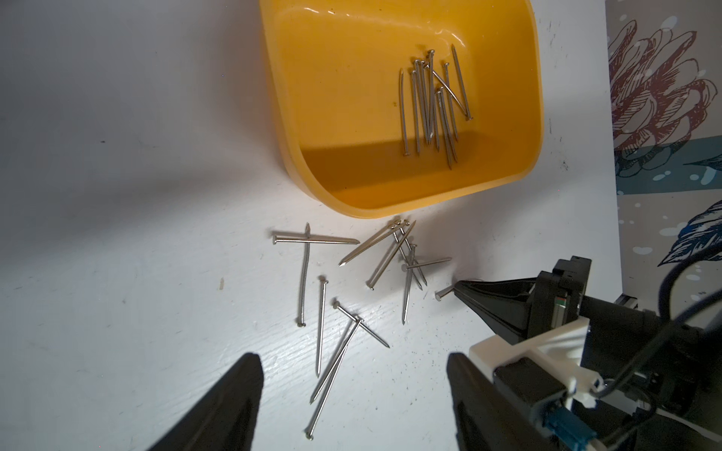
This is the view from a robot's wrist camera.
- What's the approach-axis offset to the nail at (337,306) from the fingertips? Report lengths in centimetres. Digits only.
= 9.5
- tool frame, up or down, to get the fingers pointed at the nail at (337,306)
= down
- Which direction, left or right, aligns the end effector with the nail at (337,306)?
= left
